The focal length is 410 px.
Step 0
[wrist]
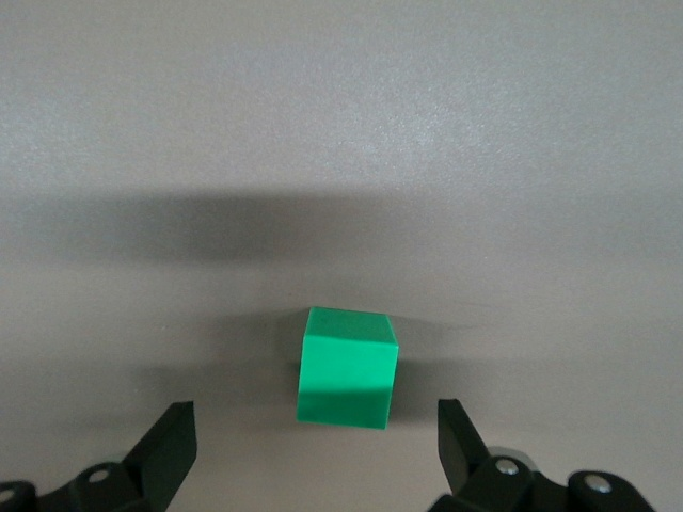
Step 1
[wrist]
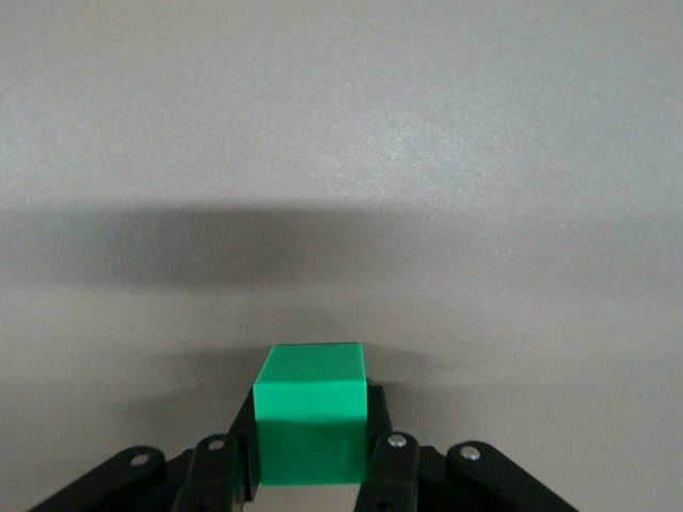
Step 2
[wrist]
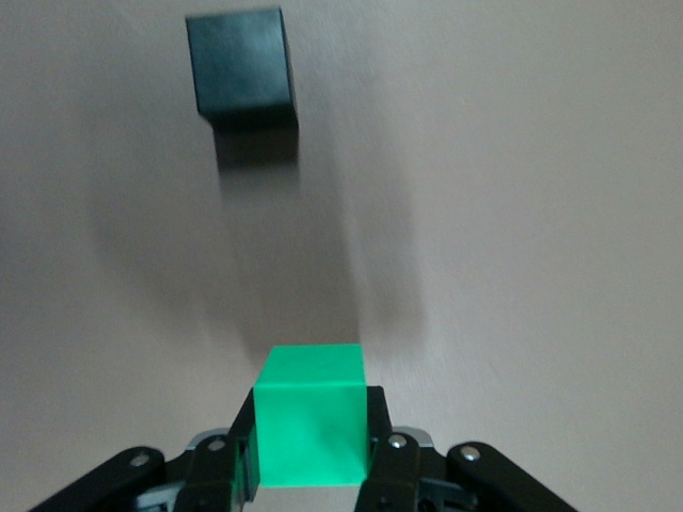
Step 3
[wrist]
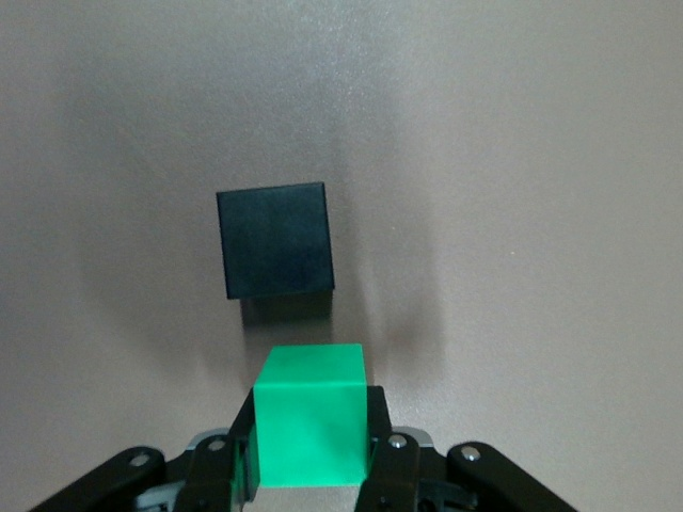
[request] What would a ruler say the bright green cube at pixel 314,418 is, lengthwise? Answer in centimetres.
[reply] Roughly 4.7 centimetres.
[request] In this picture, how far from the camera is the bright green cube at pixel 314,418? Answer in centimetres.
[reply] Roughly 12.2 centimetres.
